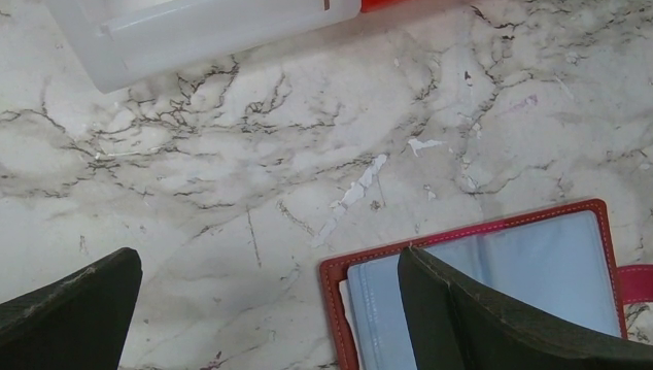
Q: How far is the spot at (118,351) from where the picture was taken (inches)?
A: Roughly 4.9 inches.
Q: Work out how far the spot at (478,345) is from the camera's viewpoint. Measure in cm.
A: Roughly 9.1 centimetres.
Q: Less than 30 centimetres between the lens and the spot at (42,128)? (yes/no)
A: Yes.
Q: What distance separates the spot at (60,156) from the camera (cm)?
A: Roughly 20.6 centimetres.
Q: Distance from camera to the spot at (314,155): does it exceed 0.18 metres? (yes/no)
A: Yes.
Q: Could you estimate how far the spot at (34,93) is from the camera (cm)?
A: Roughly 20.4 centimetres.
